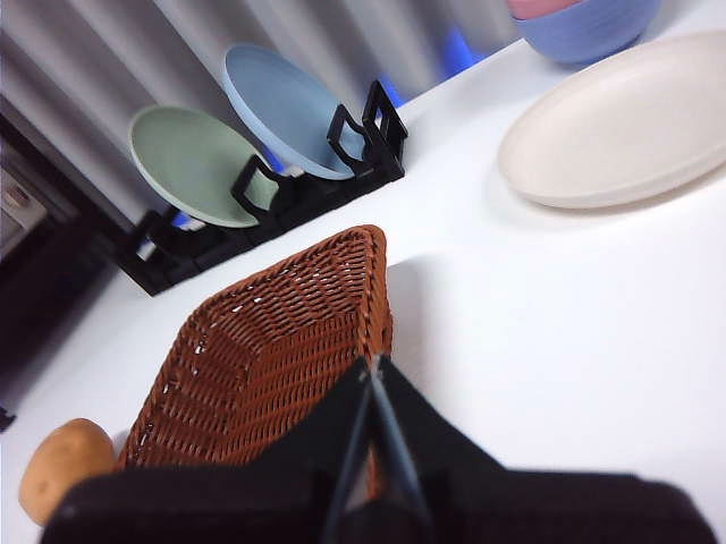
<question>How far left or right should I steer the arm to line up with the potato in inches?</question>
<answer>9.2 inches to the left.</answer>
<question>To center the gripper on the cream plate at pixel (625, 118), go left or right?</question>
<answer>Right.</answer>
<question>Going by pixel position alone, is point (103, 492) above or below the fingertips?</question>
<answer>Below.</answer>
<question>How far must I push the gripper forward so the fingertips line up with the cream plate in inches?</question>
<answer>13.2 inches.</answer>
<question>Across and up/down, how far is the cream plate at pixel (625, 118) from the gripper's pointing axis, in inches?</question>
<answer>8.2 inches to the right / 1.4 inches up.</answer>
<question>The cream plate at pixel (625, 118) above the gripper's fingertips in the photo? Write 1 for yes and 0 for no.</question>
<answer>1.</answer>
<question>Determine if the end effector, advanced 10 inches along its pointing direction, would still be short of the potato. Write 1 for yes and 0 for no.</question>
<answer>0</answer>
